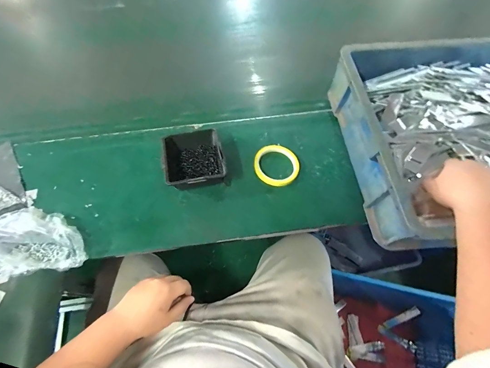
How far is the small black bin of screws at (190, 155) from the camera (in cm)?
53.9
